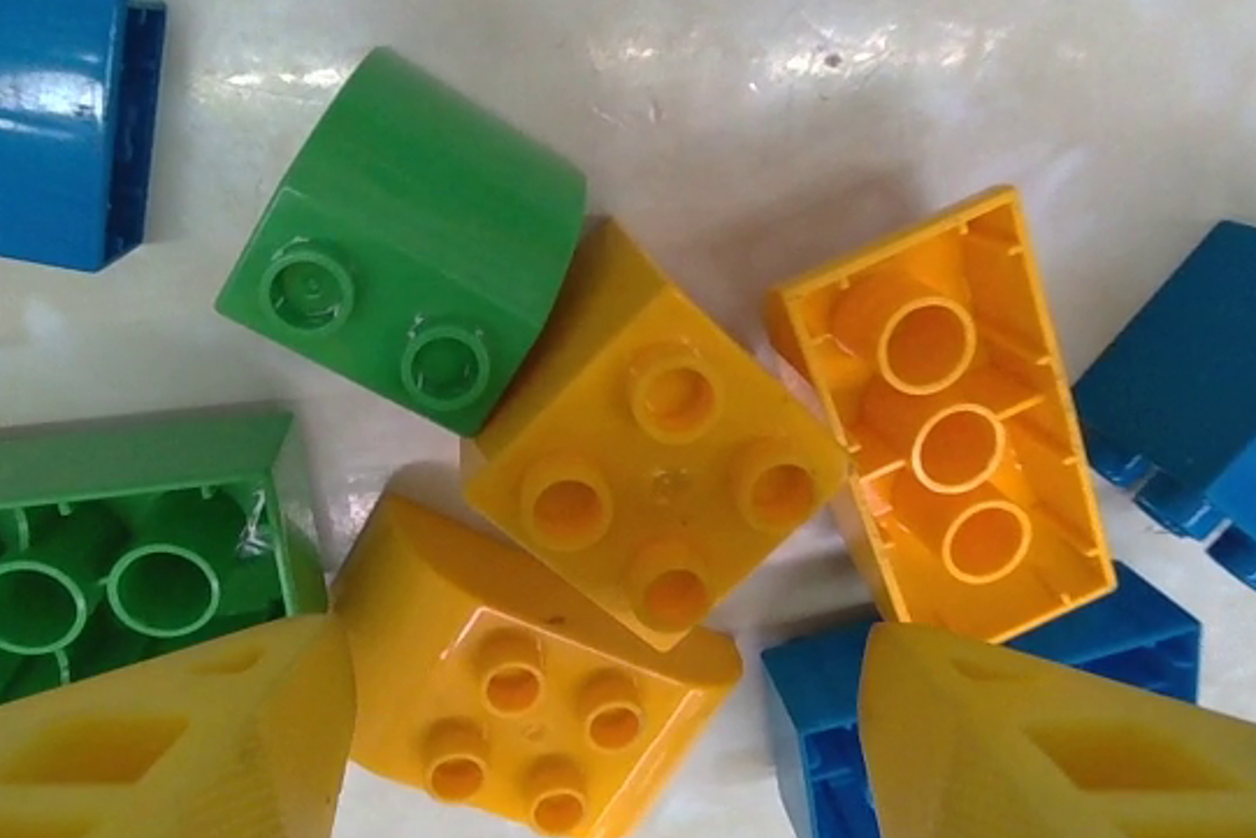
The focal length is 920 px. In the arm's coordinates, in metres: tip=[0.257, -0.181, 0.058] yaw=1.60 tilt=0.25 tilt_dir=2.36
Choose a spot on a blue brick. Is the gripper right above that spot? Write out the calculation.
Blue brick: at (1222, 400)
Going straight down, the gripper lands at: (594, 622)
Gap right in the image ≈ 0.090 m
Gap up in the image ≈ 0.015 m
Image right, in the arm's axes = (cos(yaw), sin(yaw)) = (cos(1.60), sin(1.60)) = (-0.029, 1.000)
Image up, in the arm's axes = (-sin(yaw), cos(yaw)) = (-1.000, -0.029)
Move = gap right · image right + gap up · image up = 0.090 · (-0.029, 1.000) + 0.015 · (-1.000, -0.029) = (-0.018, 0.090) m
Goal = tip + move = (0.257, -0.181) + (-0.018, 0.090) = (0.239, -0.091) m
Length of the move = √((-0.018)² + 0.090²) = 0.092 m
Lined up (within 0.02 m)? 0.092 ≥ 0.02, so no
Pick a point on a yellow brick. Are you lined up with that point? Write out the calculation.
Yellow brick: at (644, 458)
Going straight down, the gripper lands at: (594, 622)
Gap right in the image ≈ 0.006 m
Gap up in the image ≈ 0.019 m
Image right, in the arm's axes = (cos(yaw), sin(yaw)) = (cos(1.60), sin(1.60)) = (-0.029, 1.000)
Image up, in the arm's axes = (-sin(yaw), cos(yaw)) = (-1.000, -0.029)
Move = gap right · image right + gap up · image up = 0.006 · (-0.029, 1.000) + 0.019 · (-1.000, -0.029) = (-0.019, 0.005) m
Goal = tip + move = (0.257, -0.181) + (-0.019, 0.005) = (0.238, -0.176) m
Length of the move = √((-0.019)² + 0.005²) = 0.01965 m
Lined up (within 0.02 m)? 0.01965 < 0.02, so yes
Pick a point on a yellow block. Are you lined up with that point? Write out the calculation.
Yellow block: at (509, 702)
Going straight down, the gripper lands at: (594, 622)
Gap right in the image ≈ -0.009 m
Gap up in the image ≈ -0.024 m
Image right, in the arm's axes = (cos(yaw), sin(yaw)) = (cos(1.60), sin(1.60)) = (-0.029, 1.000)
Image up, in the arm's axes = (-sin(yaw), cos(yaw)) = (-1.000, -0.029)
Move = gap right · image right + gap up · image up = -0.009 · (-0.029, 1.000) + (-0.024) · (-1.000, -0.029) = (0.024, -0.008) m
Goal = tip + move = (0.257, -0.181) + (0.024, -0.008) = (0.281, -0.189) m
Length of the move = √(0.024² + (-0.008)²) = 0.025 m
Lined up (within 0.02 m)? 0.025 ≥ 0.02, so no
